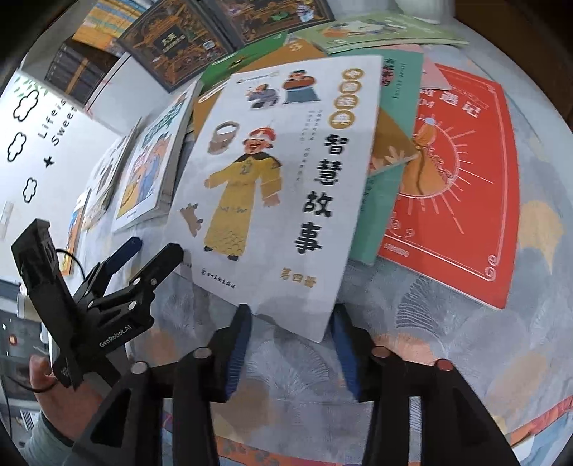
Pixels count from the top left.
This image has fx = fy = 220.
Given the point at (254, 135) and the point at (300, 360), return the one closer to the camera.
point at (300, 360)
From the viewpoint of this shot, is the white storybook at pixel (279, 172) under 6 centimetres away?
No
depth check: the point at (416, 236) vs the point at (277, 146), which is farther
point at (277, 146)
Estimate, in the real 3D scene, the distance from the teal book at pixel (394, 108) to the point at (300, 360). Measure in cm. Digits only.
17.9
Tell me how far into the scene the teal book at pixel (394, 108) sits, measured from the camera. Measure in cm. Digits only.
11.9
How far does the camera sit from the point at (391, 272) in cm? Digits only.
11.1
